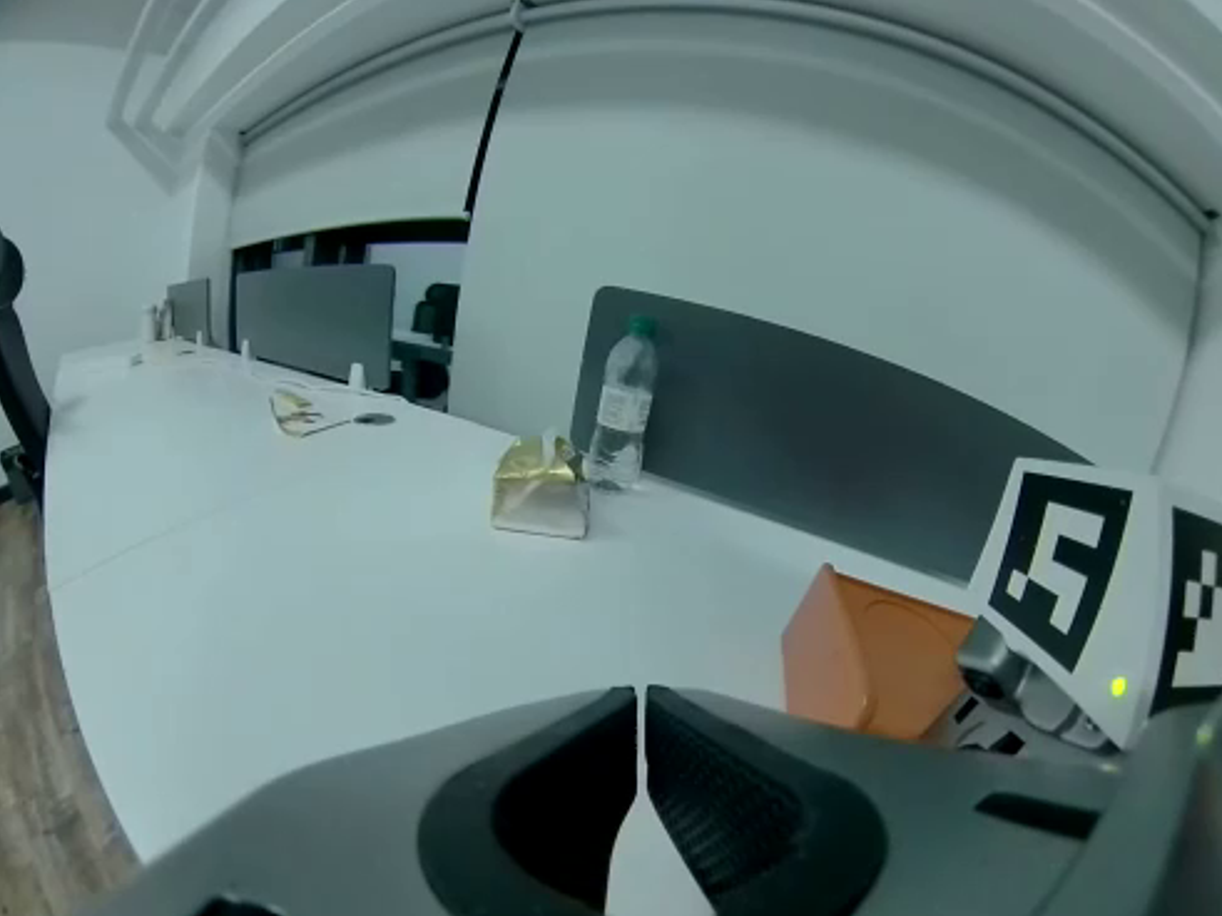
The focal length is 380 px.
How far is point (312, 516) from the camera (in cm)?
29.2
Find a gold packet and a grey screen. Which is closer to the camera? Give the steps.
Gold packet: at (543, 489), depth ≈ 34.4 cm
Grey screen: at (879, 444), depth ≈ 42.9 cm
Depths: 34.4 < 42.9
Closer to the camera: gold packet
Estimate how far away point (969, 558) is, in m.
0.436
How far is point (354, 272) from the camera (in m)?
0.559
